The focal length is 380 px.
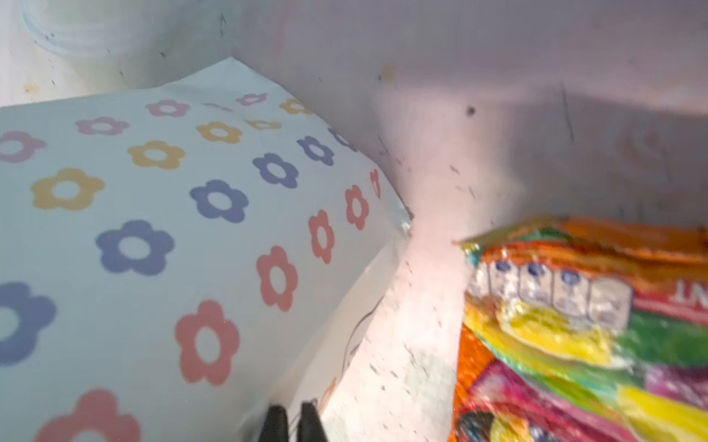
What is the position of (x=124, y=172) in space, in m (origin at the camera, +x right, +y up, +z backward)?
(-0.058, 0.011, -0.088)

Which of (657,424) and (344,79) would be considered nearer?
(657,424)

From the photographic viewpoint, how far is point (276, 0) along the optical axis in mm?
158

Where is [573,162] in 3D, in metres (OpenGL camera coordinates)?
(0.068, 0.018, -0.137)

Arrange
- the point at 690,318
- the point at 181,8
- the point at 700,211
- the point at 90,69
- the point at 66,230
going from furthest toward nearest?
1. the point at 90,69
2. the point at 181,8
3. the point at 700,211
4. the point at 690,318
5. the point at 66,230

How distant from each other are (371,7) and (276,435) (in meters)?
0.14

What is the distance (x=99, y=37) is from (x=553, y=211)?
0.840 feet

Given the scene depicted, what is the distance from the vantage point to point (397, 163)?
159mm

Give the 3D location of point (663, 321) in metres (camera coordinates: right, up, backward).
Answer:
(0.073, -0.022, -0.109)

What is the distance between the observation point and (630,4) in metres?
0.12

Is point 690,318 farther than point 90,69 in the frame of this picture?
No

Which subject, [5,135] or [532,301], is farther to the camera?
[532,301]

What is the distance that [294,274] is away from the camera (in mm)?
103

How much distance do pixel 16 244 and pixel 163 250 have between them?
27 mm

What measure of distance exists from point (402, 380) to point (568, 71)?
0.450 feet

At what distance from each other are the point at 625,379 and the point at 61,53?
33.4 centimetres

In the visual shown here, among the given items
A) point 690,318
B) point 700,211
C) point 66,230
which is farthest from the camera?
point 700,211

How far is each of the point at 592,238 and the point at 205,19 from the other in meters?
0.18

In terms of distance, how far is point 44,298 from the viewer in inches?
2.38

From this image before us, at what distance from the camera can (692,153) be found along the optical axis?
125 millimetres

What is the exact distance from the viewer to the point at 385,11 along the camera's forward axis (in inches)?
5.61

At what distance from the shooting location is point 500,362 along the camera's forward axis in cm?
15.5

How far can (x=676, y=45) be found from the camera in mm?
118
